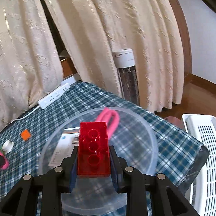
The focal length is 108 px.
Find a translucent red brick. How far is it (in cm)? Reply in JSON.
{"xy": [93, 151], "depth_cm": 10.5}
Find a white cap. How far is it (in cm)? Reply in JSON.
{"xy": [7, 146], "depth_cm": 31.4}
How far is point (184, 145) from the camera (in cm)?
14.3
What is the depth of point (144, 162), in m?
0.160
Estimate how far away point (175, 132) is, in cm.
17.2
